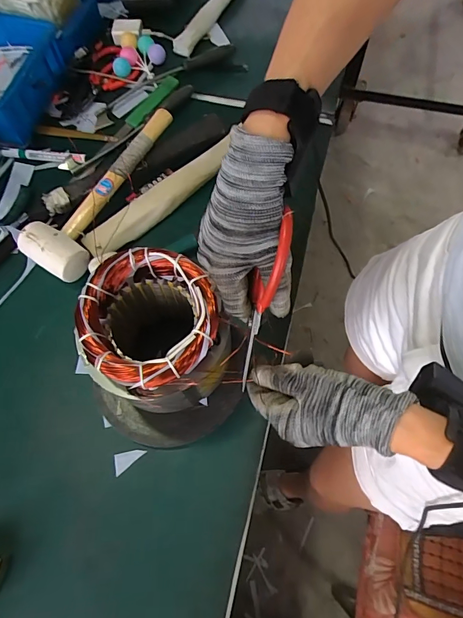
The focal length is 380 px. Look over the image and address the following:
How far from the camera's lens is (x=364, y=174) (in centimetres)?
147.5

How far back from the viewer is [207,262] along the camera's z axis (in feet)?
1.020

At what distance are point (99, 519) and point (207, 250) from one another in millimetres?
348

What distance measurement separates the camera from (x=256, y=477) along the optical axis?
1.521 ft

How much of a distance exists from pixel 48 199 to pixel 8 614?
19.93 inches

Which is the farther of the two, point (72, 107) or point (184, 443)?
point (72, 107)

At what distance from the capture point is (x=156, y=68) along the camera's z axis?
2.170 feet

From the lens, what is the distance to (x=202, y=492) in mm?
457

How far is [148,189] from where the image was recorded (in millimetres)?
571

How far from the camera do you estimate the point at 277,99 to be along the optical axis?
10.23 inches

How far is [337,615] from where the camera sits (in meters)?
1.006

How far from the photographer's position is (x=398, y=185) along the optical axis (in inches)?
58.91

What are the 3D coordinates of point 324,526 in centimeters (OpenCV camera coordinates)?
(25.7, 60.2, 105.6)

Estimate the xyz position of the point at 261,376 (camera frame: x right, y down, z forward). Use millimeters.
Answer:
(26, 58, 329)

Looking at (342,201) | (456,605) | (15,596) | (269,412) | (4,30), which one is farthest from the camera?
(342,201)

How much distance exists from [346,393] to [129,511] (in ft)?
1.040

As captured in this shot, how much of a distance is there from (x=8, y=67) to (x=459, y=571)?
1.059 meters

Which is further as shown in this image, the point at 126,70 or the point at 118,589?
the point at 126,70

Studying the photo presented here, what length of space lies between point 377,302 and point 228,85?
449 mm

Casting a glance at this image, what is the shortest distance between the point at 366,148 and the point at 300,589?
148.1cm

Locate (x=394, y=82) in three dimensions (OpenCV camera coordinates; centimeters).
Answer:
(68.8, -95.7, 161.5)

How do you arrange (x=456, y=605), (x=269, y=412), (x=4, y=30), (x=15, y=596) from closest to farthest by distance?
(x=269, y=412), (x=15, y=596), (x=456, y=605), (x=4, y=30)

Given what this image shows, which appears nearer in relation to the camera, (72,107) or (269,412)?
(269,412)
